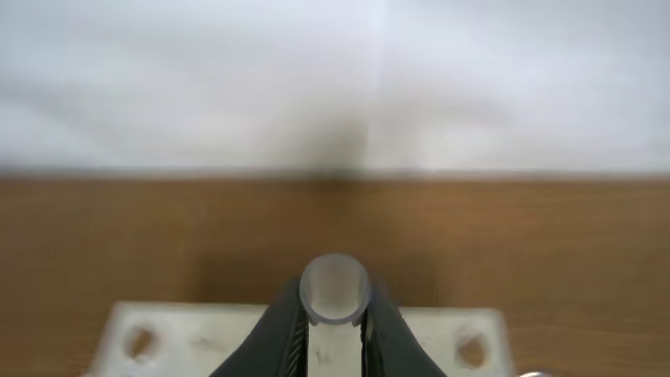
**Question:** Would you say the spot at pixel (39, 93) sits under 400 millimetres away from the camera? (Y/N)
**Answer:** Y

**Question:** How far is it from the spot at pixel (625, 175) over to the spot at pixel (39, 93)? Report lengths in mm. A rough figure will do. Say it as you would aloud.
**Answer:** four hundred ninety-eight millimetres

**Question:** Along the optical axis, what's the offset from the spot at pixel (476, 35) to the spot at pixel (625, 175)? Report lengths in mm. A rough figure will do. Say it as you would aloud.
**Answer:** one hundred nine millimetres

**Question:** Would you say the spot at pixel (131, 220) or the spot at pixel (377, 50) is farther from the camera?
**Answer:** the spot at pixel (131, 220)

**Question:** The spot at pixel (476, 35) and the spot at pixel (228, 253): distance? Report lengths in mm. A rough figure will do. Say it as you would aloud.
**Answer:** two hundred thirty-seven millimetres

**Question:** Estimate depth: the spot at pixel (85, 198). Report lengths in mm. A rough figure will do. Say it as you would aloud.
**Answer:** three hundred eleven millimetres

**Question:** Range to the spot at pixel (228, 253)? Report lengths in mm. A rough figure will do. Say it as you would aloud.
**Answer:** two hundred seventy-eight millimetres

